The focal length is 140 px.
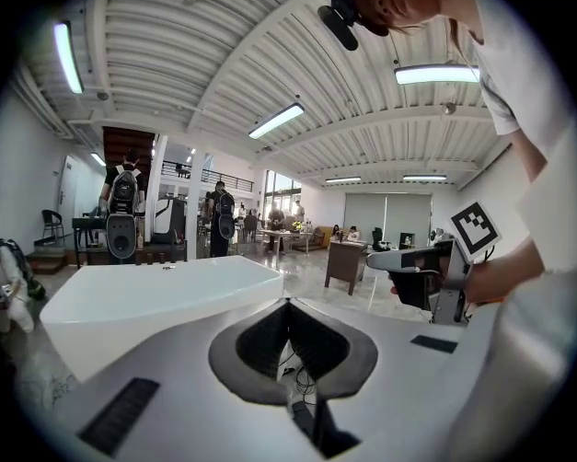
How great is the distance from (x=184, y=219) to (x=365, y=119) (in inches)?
162.12

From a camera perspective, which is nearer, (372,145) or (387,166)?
(372,145)

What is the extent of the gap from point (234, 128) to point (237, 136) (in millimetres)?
323

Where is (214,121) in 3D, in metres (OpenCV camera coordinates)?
(-1.464, -2.216, 2.161)

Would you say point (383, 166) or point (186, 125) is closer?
point (186, 125)

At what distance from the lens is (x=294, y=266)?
3.14 metres

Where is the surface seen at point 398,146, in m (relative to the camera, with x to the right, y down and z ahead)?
(2.456, -1.873, 2.346)

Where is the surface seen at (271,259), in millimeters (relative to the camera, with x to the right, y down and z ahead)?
(-408, 719, 3374)

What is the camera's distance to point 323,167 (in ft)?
14.01

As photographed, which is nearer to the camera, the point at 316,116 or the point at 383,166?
the point at 316,116

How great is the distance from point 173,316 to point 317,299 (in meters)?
1.66

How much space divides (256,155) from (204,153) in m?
1.44

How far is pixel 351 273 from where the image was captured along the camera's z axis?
73.97 inches

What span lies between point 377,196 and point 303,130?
3379 millimetres

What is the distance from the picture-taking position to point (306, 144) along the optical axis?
9.863 ft

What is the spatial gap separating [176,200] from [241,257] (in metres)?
2.56

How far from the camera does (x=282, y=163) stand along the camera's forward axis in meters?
4.19

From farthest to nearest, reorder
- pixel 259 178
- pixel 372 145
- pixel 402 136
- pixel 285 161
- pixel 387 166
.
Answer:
pixel 259 178 > pixel 285 161 > pixel 387 166 > pixel 372 145 > pixel 402 136

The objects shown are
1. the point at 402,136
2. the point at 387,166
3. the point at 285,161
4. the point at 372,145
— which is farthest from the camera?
the point at 285,161

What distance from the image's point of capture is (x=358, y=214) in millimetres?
4602

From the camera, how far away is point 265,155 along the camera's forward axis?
11.047ft

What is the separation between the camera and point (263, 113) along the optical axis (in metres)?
2.04

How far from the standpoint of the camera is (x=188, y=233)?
8.277 feet
